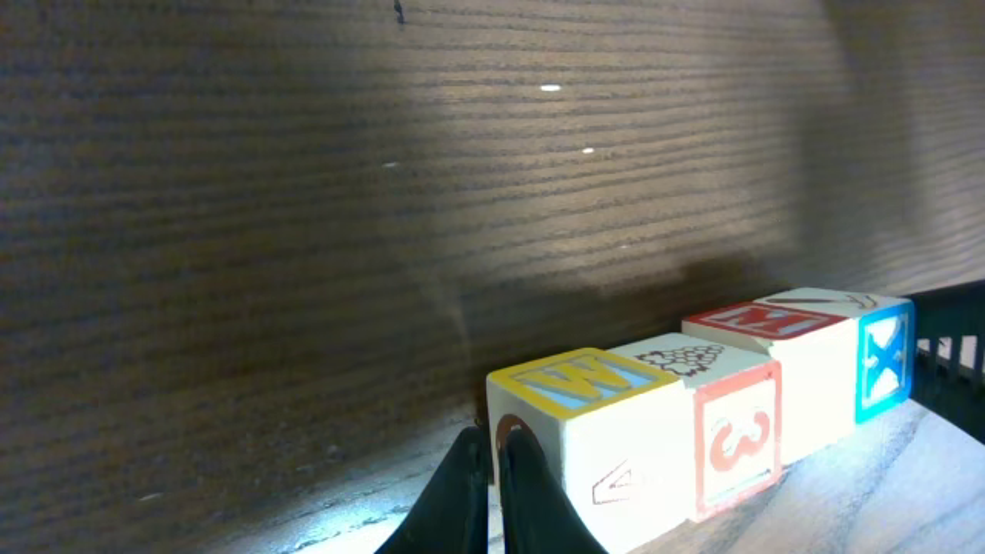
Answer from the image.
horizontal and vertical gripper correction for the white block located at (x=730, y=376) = Right 5.0 centimeters, up 0.8 centimeters
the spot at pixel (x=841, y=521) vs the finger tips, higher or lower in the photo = Lower
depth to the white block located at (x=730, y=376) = 10.4 centimeters
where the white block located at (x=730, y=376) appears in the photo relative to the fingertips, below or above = Above
